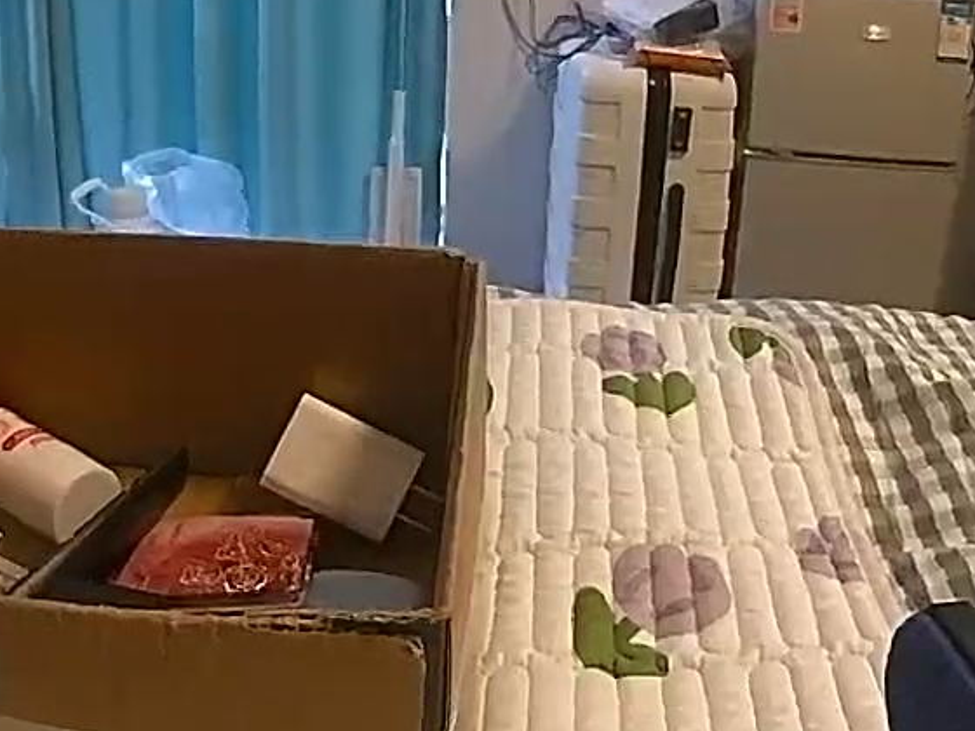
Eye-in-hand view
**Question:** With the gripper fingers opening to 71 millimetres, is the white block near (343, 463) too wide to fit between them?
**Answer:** no

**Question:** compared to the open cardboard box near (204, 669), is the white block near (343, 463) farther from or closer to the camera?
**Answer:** farther

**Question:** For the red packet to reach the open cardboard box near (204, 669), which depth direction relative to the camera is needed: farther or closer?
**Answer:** closer

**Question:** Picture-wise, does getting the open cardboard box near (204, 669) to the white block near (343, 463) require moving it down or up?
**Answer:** up

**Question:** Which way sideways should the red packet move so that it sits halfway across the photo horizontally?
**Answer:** right

